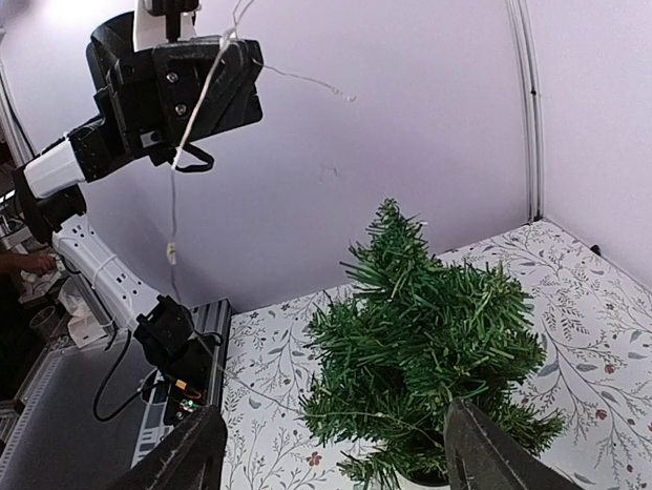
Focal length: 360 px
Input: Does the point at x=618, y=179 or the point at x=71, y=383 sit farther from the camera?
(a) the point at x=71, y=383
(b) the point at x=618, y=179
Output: (a) the point at x=71, y=383
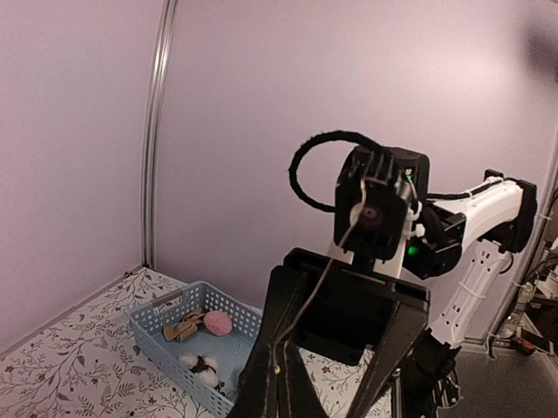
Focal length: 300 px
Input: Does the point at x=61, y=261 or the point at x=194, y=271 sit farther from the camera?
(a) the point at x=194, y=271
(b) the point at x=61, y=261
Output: (a) the point at x=194, y=271
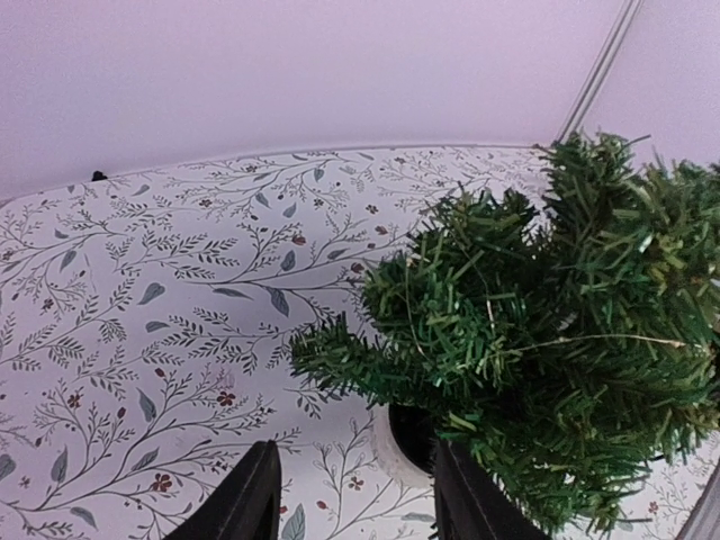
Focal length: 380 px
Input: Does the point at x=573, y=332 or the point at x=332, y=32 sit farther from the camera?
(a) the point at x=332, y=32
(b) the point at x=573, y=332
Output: (a) the point at x=332, y=32
